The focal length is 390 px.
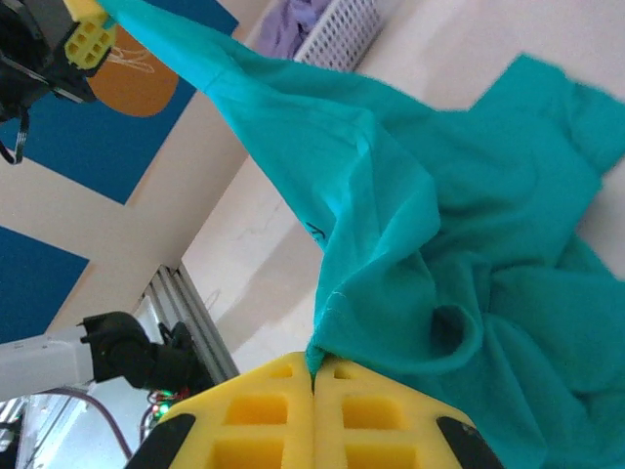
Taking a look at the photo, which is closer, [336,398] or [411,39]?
[336,398]

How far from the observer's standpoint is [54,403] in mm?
885

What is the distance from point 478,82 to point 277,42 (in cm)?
37.1

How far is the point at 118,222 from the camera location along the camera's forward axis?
0.728 meters

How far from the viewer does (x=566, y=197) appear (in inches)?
10.90

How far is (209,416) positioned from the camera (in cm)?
6.3

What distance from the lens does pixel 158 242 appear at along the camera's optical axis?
781 mm

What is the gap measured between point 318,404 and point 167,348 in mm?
512

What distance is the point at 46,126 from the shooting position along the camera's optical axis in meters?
0.621

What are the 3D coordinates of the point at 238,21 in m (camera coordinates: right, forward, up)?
(-0.136, 0.723, 0.405)

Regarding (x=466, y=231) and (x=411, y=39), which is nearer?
(x=466, y=231)

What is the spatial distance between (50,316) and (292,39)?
2.207ft

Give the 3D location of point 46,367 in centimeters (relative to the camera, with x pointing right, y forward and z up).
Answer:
(-29.0, 41.7, -14.6)

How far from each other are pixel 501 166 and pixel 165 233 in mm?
654

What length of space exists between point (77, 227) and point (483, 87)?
2.260 feet

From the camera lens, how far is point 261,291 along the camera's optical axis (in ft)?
1.702

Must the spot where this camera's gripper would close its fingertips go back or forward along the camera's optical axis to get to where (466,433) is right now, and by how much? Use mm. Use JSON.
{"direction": "back", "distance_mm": 35}

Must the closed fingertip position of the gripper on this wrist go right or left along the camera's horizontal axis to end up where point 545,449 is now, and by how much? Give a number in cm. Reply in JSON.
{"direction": "right", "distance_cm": 12.5}

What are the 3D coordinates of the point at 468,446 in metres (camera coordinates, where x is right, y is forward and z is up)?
(0.023, 0.056, -0.031)

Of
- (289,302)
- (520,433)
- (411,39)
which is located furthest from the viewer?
(411,39)

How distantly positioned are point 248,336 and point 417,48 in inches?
17.50

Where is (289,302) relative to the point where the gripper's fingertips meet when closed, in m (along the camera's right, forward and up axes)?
(-0.027, 0.375, -0.049)

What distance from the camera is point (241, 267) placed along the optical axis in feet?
1.906

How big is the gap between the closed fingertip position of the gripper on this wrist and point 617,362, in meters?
0.225

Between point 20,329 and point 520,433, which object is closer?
point 520,433

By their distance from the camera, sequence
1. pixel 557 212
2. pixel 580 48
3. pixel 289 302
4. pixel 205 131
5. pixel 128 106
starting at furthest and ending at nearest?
pixel 205 131, pixel 128 106, pixel 289 302, pixel 580 48, pixel 557 212

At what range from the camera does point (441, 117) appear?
0.350 meters
